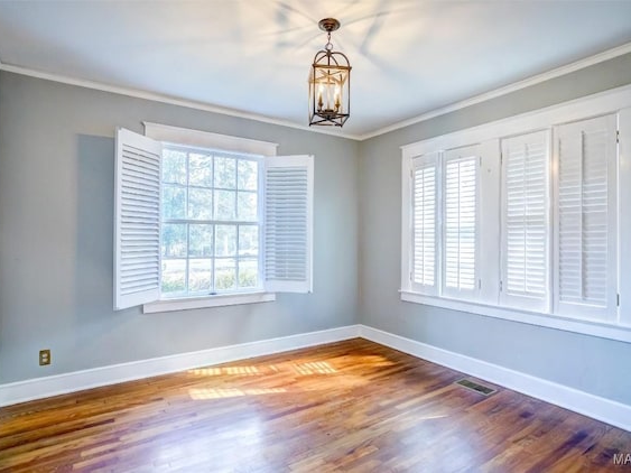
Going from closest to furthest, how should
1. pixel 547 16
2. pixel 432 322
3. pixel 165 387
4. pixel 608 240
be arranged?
pixel 547 16
pixel 608 240
pixel 165 387
pixel 432 322

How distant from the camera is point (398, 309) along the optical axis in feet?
13.9

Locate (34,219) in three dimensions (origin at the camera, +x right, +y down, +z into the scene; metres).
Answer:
(-2.18, -0.13, 2.99)

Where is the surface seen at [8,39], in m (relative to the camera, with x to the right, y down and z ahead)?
(-2.02, -1.29, 2.54)

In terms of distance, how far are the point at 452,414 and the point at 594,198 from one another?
1.84 metres

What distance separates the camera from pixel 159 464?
7.01ft

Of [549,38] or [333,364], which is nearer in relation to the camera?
[549,38]

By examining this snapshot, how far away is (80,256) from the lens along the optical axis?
3.16 m

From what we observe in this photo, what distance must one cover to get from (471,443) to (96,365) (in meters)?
2.96

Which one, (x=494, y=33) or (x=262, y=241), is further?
(x=262, y=241)

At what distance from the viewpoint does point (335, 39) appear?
8.00 ft

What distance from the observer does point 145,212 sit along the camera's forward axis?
323 cm

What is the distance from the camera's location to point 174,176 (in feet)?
11.9

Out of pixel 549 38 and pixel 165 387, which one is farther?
pixel 165 387

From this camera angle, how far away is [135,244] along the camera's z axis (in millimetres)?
3132

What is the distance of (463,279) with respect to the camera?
3.52 metres

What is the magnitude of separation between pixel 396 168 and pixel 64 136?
318cm

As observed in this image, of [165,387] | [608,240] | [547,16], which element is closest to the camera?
[547,16]

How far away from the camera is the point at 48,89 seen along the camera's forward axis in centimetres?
306

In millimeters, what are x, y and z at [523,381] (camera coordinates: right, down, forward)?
(1703, 1185, 3030)

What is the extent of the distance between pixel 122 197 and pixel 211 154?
3.51ft

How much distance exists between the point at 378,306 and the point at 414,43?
9.76 ft

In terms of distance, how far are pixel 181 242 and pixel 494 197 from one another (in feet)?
9.53
